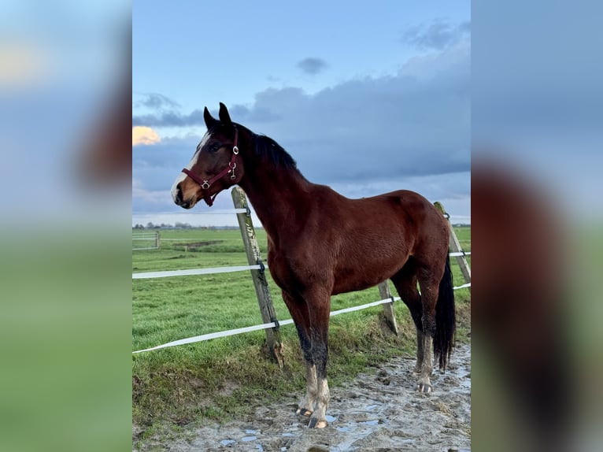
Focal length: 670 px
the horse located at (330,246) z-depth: 476 cm.
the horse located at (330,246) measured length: 234 cm.
